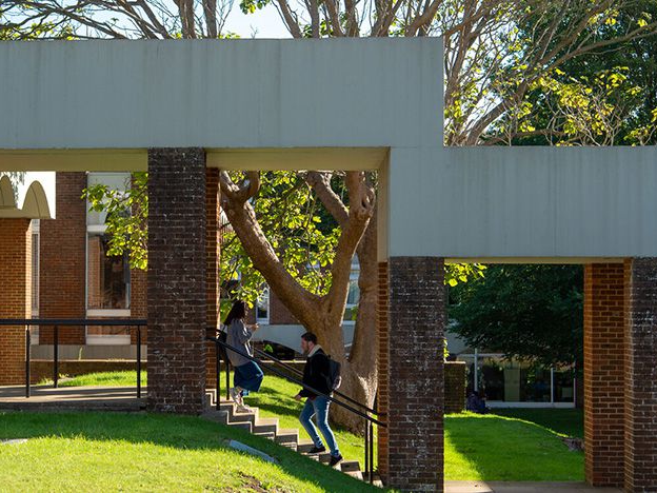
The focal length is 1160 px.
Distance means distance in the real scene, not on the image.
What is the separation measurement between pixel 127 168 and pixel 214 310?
244 centimetres

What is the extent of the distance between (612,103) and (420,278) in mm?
16662

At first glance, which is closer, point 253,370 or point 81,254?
point 253,370

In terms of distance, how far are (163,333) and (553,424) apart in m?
23.2

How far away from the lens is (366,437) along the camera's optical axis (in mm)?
15316

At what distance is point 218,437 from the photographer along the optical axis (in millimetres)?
12953

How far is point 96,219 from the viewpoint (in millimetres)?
35796

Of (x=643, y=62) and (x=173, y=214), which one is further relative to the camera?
(x=643, y=62)

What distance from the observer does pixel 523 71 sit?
23700 mm

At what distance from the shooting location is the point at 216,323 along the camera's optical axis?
15802 mm

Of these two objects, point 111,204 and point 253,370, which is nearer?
point 253,370

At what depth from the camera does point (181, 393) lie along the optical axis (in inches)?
557

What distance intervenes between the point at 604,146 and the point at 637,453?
3.82 metres

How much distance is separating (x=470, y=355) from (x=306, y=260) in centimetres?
1954

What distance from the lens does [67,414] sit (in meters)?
13.8

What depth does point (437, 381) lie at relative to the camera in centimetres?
1417

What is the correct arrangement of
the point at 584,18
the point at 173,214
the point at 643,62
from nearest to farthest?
the point at 173,214, the point at 584,18, the point at 643,62

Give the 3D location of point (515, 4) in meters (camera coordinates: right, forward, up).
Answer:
(3.58, 22.31, 4.63)

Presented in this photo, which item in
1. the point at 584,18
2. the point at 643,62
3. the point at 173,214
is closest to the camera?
the point at 173,214

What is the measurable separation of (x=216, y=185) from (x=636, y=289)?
562 centimetres

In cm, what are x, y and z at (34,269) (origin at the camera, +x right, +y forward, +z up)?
(-902, 3556, -69)

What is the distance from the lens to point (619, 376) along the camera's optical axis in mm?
16309

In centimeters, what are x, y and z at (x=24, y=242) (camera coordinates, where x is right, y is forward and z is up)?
(-584, 2229, 7)
